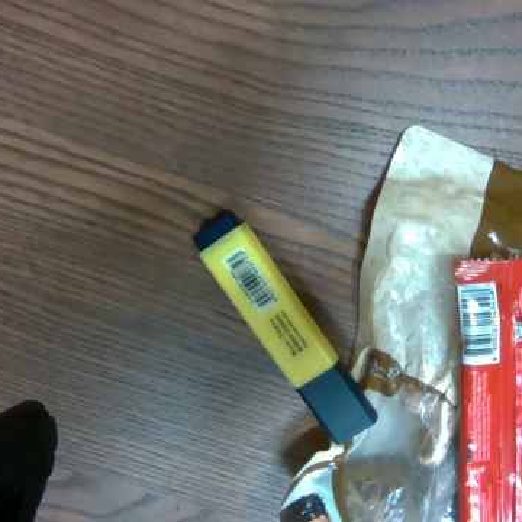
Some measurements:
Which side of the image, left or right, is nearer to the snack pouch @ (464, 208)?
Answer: right
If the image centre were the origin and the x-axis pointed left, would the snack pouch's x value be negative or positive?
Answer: negative
